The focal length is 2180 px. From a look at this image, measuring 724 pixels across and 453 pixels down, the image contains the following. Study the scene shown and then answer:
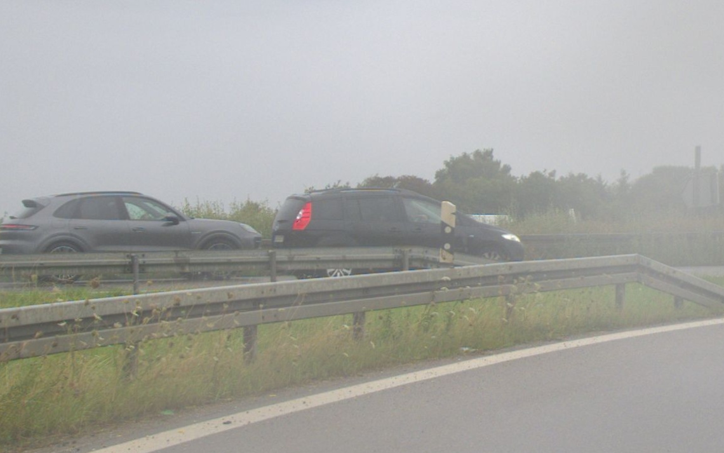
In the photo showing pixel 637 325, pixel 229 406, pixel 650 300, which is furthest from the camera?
pixel 650 300

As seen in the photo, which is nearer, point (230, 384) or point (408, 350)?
point (230, 384)

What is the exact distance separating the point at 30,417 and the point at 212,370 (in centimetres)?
322

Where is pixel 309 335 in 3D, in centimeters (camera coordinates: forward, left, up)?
(1874, 45, -93)

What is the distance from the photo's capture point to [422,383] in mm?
16010

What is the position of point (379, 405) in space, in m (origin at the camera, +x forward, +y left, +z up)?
(14.52, -0.12, -1.19)

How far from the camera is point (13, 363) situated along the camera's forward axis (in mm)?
12226

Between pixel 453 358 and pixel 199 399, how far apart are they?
4.84m

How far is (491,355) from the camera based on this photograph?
18670mm

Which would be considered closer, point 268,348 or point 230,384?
point 230,384

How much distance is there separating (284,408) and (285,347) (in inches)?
155

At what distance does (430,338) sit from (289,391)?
161 inches

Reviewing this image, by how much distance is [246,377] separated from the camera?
49.8 ft

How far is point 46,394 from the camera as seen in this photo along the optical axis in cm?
1224

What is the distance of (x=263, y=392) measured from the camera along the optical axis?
15.1 m

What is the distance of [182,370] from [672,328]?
871 cm

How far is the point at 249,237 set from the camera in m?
35.8

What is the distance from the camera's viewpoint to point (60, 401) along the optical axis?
12251 mm

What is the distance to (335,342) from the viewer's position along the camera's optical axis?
57.9 ft

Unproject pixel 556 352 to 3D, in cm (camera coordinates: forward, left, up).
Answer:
(1897, -170, -109)

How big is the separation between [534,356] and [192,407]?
541 centimetres

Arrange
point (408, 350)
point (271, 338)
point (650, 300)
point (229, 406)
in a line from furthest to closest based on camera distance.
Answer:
point (650, 300), point (408, 350), point (271, 338), point (229, 406)

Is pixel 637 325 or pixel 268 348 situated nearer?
pixel 268 348
